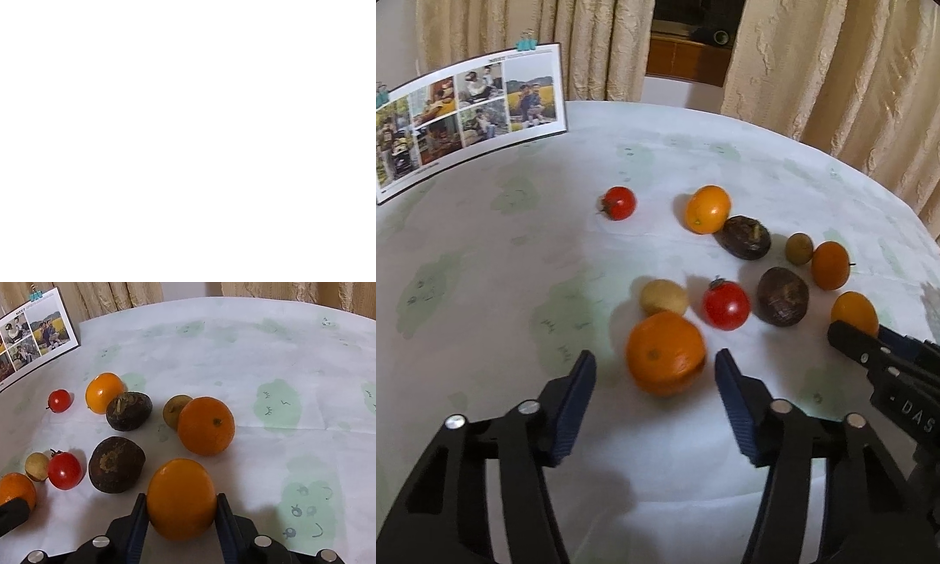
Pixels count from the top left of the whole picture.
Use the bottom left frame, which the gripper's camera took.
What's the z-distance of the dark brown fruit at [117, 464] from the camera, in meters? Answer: 0.14 meters
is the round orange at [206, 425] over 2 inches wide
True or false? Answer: false
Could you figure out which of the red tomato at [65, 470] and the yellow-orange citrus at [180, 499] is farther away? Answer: the red tomato
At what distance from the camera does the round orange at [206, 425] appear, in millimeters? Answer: 139 millimeters
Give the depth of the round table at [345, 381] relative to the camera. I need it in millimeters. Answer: 186 millimeters
